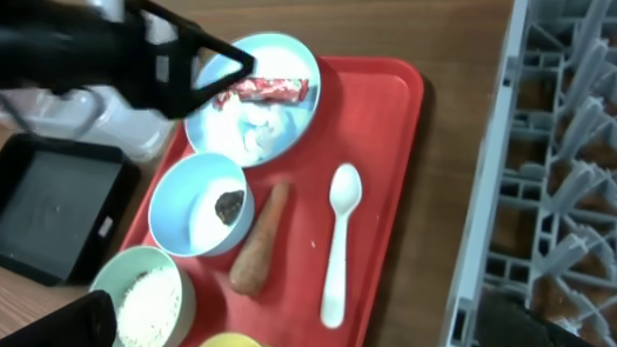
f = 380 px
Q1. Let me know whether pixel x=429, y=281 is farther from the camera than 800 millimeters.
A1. nope

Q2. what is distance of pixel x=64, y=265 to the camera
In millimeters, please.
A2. roughly 483 millimeters

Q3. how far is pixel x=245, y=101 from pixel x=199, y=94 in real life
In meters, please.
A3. roughly 0.189 meters

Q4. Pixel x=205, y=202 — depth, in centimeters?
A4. roughly 44.8 centimeters

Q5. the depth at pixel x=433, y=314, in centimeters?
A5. roughly 33.1 centimeters

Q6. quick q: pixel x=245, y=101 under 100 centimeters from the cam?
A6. yep

